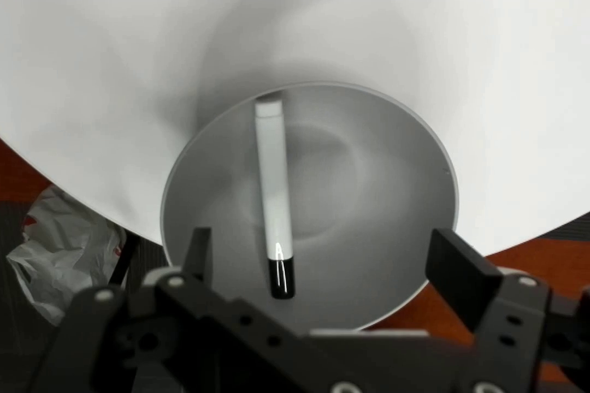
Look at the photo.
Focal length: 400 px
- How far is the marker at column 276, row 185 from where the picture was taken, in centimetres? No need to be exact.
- About 26 cm.
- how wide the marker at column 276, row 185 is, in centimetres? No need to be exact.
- About 2 cm, judging by the image.
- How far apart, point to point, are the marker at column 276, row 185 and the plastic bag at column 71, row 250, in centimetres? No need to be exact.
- I get 80 cm.
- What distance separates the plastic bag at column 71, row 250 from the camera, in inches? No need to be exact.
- It's roughly 36 in from the lens.
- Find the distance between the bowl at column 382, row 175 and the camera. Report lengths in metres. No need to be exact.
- The depth is 0.27 m.
